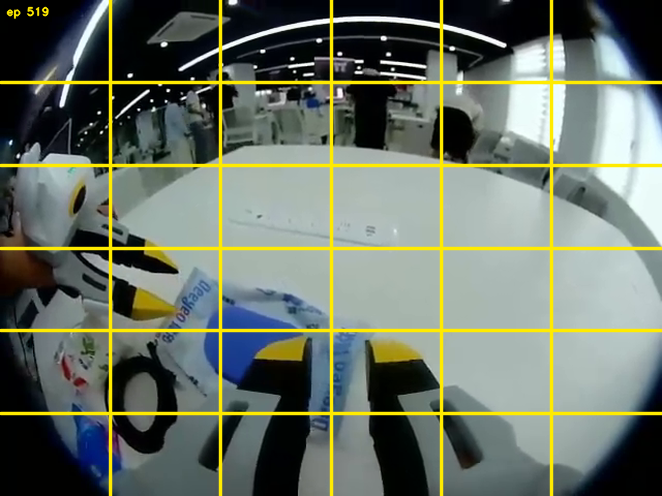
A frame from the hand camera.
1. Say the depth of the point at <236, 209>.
Around 40.7 cm.
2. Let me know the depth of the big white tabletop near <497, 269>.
I'd say 26.1 cm.
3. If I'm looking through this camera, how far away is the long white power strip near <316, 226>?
Roughly 34.9 cm.
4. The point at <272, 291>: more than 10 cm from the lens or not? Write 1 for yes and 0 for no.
1
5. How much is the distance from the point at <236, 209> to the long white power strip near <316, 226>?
Close to 18.3 cm.
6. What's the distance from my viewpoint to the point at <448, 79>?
It's 348.4 cm away.
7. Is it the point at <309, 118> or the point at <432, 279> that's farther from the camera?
Looks like the point at <309, 118>.
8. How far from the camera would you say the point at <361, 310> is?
The depth is 22.1 cm.
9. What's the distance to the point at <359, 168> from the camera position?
Roughly 58.7 cm from the viewpoint.
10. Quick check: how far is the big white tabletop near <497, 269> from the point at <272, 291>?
Around 31.0 cm, point to point.
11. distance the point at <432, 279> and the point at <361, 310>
I get 10.3 cm.
